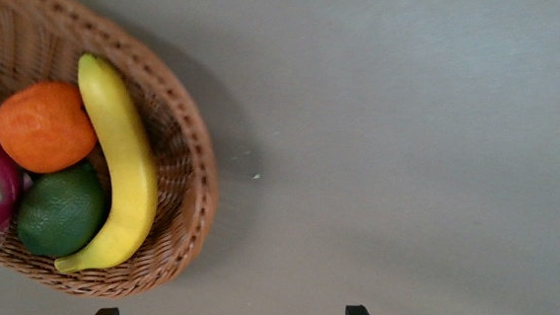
Q: With pixel rows counted downward from the top edge, which has the smaller row number, the banana seen at (110, 109) or the green fruit seen at (60, 213)?
A: the banana
Q: Which direction, right or left, would the banana seen at (110, 109) travel in this view if relocated to the gripper's other side?
A: right
